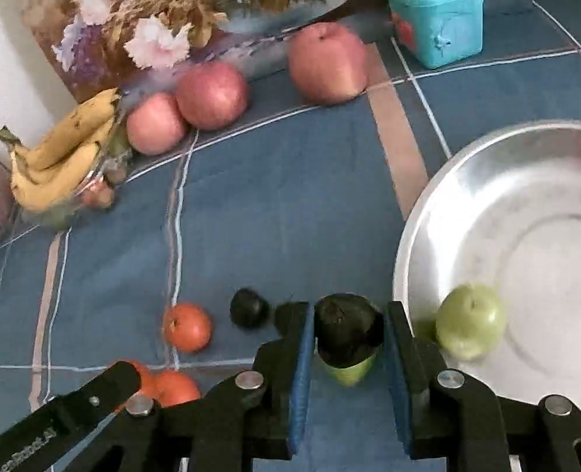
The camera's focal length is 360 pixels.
Prompt: What distance is the orange @ (187, 327) from the camera at? Answer in a sentence.
Response: I'd say 23.8 centimetres.

Prompt: I'm trying to tell which is farther from the camera, the metal bowl @ (568, 170) or the teal box @ (434, 21). Answer in a sentence.
Response: That's the teal box.

Prompt: How much distance separates the camera from the dark fruit @ (348, 328)? Tell me briefly.
Response: About 11.1 centimetres.

Prompt: Give me the depth of the green apple @ (469, 320). Tell me briefly.
Response: 15.0 centimetres.

Prompt: i need the depth for the surface at (382, 3)
Answer in a sentence.
Response: Its depth is about 31.1 centimetres.

Prompt: Tell me how far into the scene the surface at (115, 134) sits, measured from the camera. Tell me briefly.
Response: 36.3 centimetres, roughly.

Prompt: Tell me the distance between the camera and the surface at (501, 262). Answer in a sentence.
Response: That's 19.7 centimetres.

Prompt: What's the camera's distance to the surface at (515, 449)? Tell me briefly.
Response: About 5.8 centimetres from the camera.

